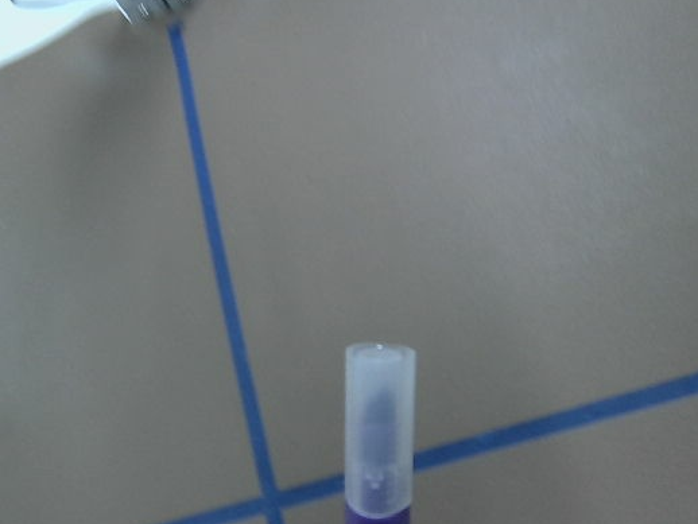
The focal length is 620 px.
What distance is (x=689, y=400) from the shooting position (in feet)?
1.050

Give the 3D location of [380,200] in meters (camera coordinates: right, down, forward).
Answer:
(0.020, -0.040, 0.403)

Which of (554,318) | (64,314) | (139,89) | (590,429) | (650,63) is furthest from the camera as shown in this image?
(139,89)

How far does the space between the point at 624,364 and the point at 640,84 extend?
0.171 metres

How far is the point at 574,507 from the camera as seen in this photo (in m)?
0.317

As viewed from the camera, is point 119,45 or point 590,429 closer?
point 590,429

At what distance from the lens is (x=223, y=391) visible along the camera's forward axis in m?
0.387

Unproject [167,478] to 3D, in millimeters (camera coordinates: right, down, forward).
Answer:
(-111, 134, 376)

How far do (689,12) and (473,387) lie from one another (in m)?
0.265

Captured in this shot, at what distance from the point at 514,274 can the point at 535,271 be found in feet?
0.039

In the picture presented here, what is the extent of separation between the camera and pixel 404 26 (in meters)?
0.442

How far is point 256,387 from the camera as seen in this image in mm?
382

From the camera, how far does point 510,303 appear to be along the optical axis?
35.9 cm

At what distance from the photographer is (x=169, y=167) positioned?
1.498 feet

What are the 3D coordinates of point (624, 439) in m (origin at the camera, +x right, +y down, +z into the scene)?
(0.140, 0.091, 0.321)

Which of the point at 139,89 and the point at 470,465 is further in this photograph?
the point at 139,89

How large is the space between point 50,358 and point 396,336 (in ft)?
0.808

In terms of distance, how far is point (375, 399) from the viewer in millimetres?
148

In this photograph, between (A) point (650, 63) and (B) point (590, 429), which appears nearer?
(B) point (590, 429)

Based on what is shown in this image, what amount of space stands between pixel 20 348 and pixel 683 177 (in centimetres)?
44.6

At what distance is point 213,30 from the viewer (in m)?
0.487

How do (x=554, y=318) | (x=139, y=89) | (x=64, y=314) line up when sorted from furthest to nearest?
1. (x=139, y=89)
2. (x=64, y=314)
3. (x=554, y=318)

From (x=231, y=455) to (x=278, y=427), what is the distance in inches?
1.33
